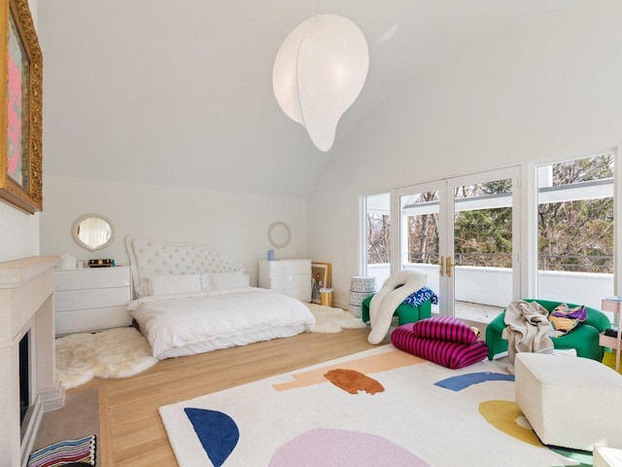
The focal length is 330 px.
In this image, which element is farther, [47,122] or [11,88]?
[47,122]

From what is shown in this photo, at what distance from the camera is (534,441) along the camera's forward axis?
1.92 m

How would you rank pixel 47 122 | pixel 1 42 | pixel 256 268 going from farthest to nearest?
pixel 256 268
pixel 47 122
pixel 1 42

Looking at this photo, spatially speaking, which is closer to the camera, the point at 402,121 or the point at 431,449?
the point at 431,449

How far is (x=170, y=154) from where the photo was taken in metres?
4.89

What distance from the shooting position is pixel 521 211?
3.54m

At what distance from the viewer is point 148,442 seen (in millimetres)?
1961

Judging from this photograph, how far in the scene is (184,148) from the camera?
4891 mm

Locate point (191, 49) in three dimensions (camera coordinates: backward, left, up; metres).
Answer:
(-3.55, 1.30, 2.01)

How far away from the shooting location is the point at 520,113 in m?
3.51

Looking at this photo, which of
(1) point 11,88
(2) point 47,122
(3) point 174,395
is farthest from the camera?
(2) point 47,122

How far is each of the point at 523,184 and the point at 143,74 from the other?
14.4 feet

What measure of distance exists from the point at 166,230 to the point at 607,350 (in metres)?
5.63

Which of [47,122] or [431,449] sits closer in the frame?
[431,449]

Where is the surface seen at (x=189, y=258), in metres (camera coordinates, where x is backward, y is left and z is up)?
(-5.48, 2.05, -0.42)

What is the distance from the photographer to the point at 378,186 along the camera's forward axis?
5.11 metres

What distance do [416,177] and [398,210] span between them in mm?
568

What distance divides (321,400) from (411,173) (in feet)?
10.9

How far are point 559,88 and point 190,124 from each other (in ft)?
14.2

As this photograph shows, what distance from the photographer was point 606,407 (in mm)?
1786

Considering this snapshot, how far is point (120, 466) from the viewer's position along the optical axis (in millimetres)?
1746

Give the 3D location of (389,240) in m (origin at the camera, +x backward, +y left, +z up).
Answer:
(-5.09, -1.22, -0.11)

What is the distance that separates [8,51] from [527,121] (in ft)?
13.5
